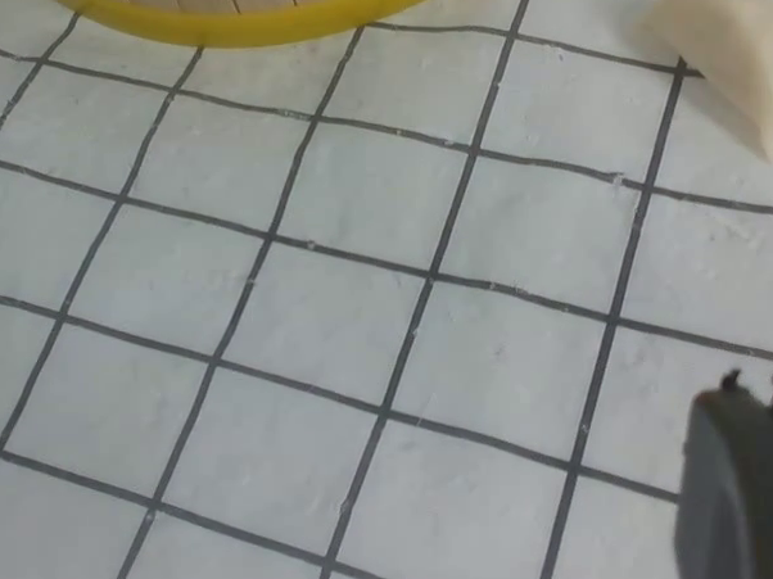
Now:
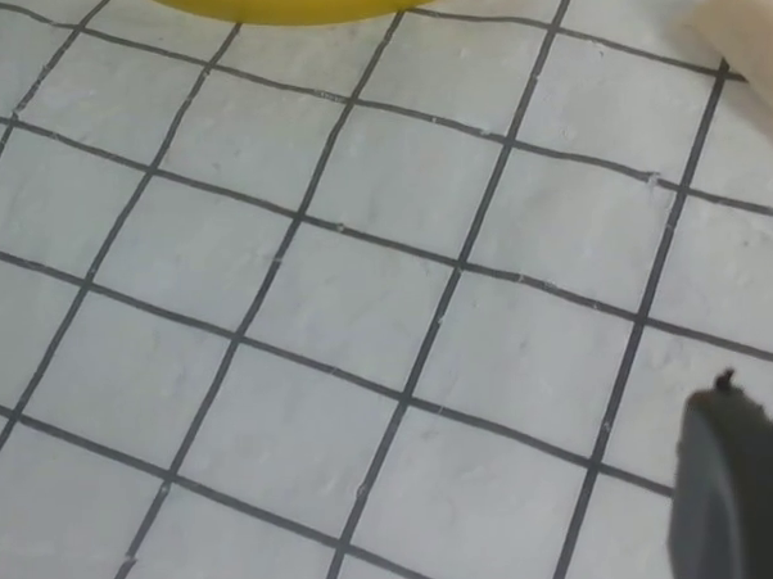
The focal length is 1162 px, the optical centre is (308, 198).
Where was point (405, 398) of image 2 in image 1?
[383, 412]
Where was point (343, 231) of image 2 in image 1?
[314, 249]
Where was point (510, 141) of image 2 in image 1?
[475, 150]
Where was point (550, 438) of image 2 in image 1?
[530, 444]
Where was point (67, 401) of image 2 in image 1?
[48, 435]
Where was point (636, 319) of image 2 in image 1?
[608, 319]
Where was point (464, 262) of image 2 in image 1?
[435, 273]
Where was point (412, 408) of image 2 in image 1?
[391, 422]
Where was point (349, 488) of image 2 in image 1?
[333, 505]
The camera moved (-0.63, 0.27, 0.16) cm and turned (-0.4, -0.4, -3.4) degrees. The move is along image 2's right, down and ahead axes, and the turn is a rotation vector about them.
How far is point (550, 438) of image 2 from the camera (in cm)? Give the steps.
Same point in image 1: (530, 444)
Lens distortion: small
With the camera's turn undone = (530, 444) rotated by (0.4, 0.4, 3.4) degrees = (523, 449)
Shift in x = 523 - 550 = -27 px
Pixels from centre = 523 - 308 = 215 px
Depth = (focal length × move right - pixels from centre × move ahead) / shift = (1162 × (-0.63) - 215 × 0.16) / (-27) = (-732.06 - 34.4) / (-27) = -766.46 / (-27) = 28.4 cm
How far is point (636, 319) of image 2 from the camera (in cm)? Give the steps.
Same point in image 1: (608, 319)
Lens distortion: small
With the camera's turn undone = (608, 319) rotated by (0.4, 0.4, 3.4) degrees = (609, 329)
Shift in x = 609 - 636 = -27 px
Pixels from centre = 609 - 308 = 301 px
Depth = (focal length × move right - pixels from centre × move ahead) / shift = (1162 × (-0.63) - 301 × 0.16) / (-27) = (-732.06 - 48.16) / (-27) = -780.22 / (-27) = 28.9 cm
